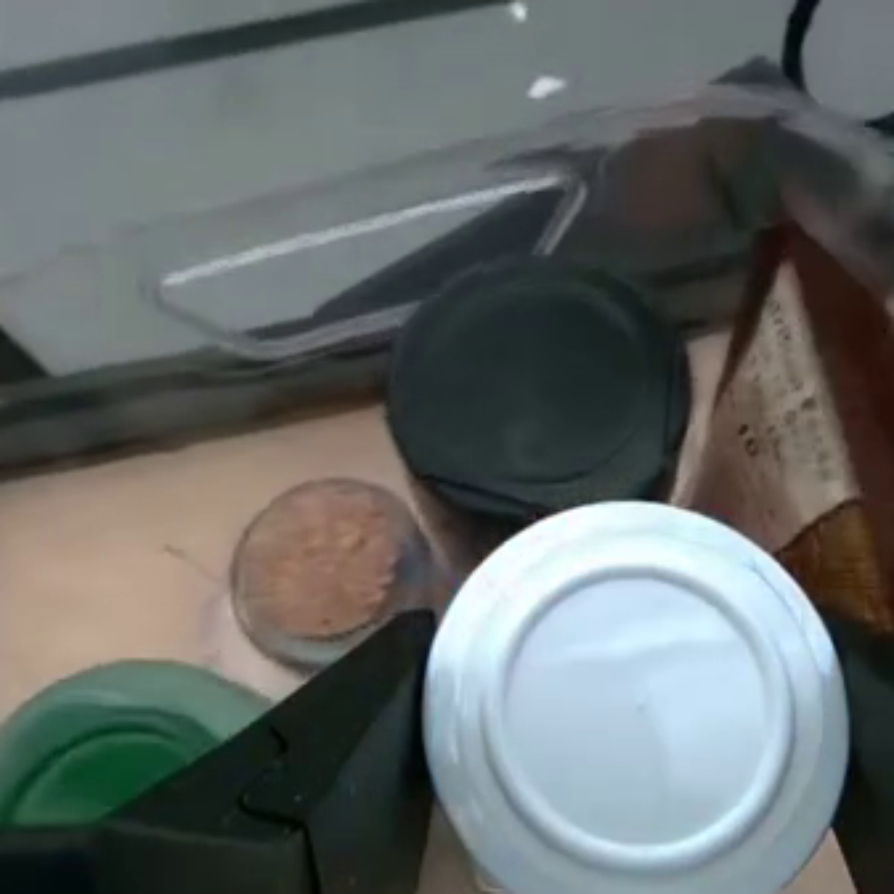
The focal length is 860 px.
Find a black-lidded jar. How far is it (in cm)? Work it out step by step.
Position in the image: (539, 393)
Opposite edges: (396, 449), (683, 339)
Span in the image = √((683 - 396)² + (449 - 339)²) = 307 px
True span ≈ 4.1 cm
Distance from the camera = focal length × true span / span in the image = 860 × 4.1 / 307 = 11.5 cm
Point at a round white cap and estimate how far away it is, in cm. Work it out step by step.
Position in the image: (635, 717)
Opposite edges: (423, 722), (850, 722)
Span in the image = 850 - 423 = 427 px
True span ≈ 4.3 cm
Distance from the camera = focal length × true span / span in the image = 860 × 4.3 / 427 = 8.7 cm
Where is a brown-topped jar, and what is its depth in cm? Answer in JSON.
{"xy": [327, 563], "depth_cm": 16.2}
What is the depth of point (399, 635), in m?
0.096
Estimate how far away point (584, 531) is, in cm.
9.0
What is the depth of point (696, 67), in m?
0.286
